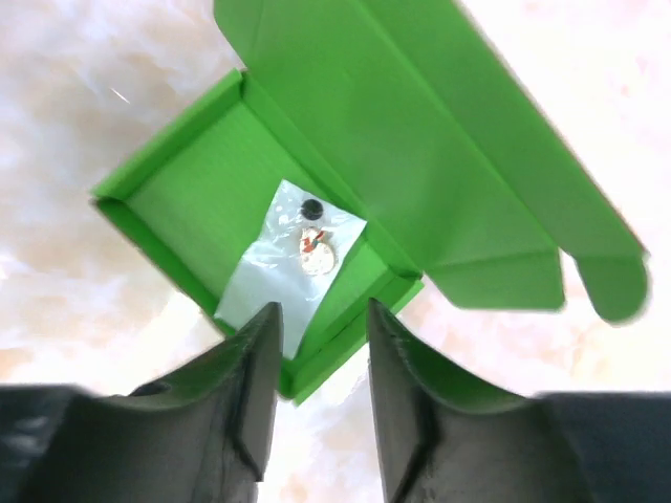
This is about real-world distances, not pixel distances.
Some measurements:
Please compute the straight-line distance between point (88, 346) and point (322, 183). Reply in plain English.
Looks like 134 millimetres.
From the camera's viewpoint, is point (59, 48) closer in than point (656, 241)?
yes
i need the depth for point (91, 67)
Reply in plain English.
189 millimetres from the camera.
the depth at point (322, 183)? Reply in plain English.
Close to 198 millimetres.
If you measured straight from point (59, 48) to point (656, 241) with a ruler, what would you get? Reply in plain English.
About 330 millimetres apart.
